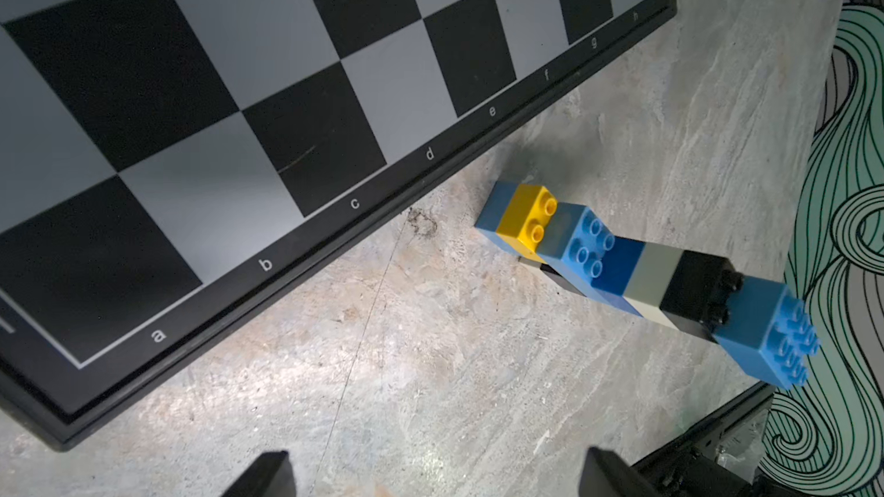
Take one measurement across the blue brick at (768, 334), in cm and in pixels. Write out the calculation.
True size ~ 4.9 cm
Edges: (751, 376), (788, 288)
Size in pixels = sqrt((788 - 751)**2 + (376 - 288)**2) = 95 px
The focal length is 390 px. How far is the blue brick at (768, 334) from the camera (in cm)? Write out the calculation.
Distance from the camera = focal length * true size / size in pixels = 390 * 4.9 / 95 = 20.1 cm
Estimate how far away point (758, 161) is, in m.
0.447
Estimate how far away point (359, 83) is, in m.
0.149
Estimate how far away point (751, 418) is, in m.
0.592
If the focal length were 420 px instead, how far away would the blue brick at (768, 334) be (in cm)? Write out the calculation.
Distance from the camera = focal length * true size / size in pixels = 420 * 4.9 / 95 = 21.7 cm
